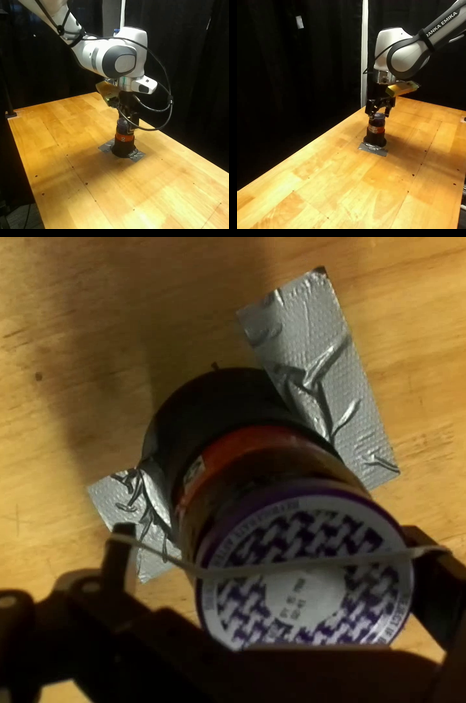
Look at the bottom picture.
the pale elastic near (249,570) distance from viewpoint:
14.8 cm.
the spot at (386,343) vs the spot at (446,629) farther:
The spot at (386,343).
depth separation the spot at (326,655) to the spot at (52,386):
14.5 cm.
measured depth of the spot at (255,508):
14.5 cm.
